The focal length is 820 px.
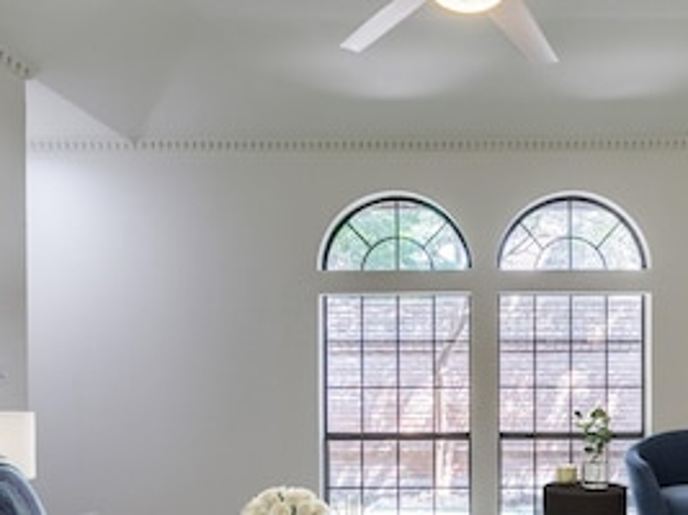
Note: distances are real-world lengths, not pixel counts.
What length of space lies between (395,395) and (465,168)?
1.64 m

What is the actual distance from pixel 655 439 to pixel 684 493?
539 millimetres

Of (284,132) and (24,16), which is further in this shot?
(284,132)

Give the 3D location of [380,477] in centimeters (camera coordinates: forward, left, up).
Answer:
(568, -26, -156)

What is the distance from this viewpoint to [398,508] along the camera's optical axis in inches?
223

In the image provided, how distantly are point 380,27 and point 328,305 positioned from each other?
2.83 meters

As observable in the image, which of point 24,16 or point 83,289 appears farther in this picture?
point 83,289

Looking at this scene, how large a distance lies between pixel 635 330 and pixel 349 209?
2155 millimetres

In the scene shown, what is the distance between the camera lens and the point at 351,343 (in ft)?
19.1

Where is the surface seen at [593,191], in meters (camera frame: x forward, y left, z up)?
(5.47, -1.71, 0.45)

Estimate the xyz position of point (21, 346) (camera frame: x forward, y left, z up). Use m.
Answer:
(4.65, 1.66, -0.49)

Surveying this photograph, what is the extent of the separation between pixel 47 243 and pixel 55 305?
418 millimetres

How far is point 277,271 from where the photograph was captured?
5.71 meters

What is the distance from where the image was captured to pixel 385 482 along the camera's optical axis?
568 cm

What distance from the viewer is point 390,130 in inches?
221

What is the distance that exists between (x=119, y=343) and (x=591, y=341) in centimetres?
320

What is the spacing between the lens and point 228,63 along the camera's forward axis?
5.39 m

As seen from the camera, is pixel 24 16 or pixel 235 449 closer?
pixel 24 16

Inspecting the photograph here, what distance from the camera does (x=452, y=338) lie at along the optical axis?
567cm

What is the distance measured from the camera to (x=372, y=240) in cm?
577

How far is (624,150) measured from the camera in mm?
5449
